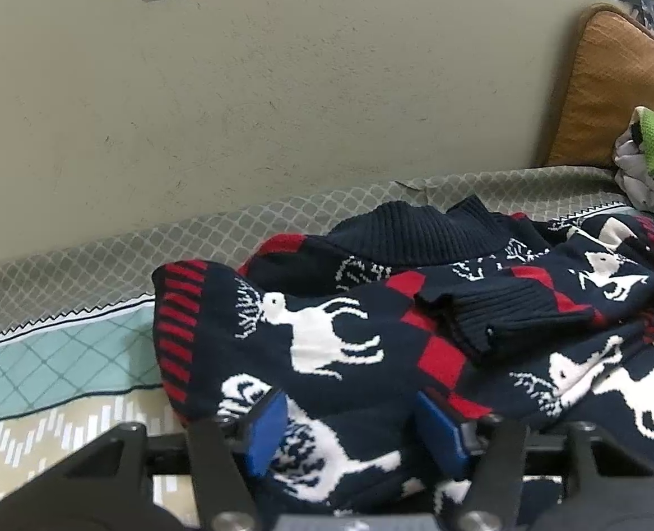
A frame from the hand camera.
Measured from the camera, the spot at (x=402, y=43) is 30 centimeters away.
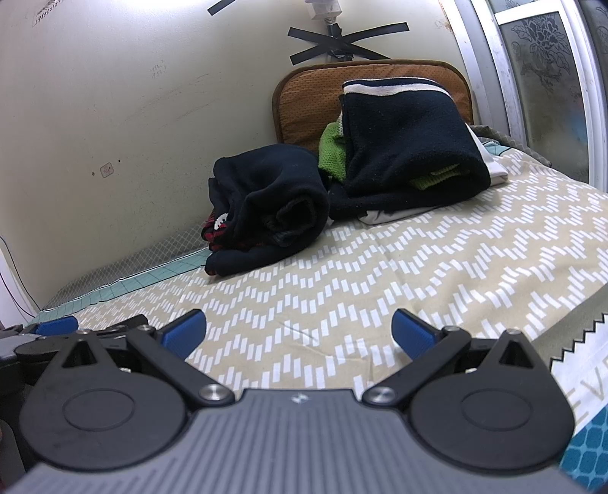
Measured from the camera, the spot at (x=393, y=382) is 7 centimeters away.
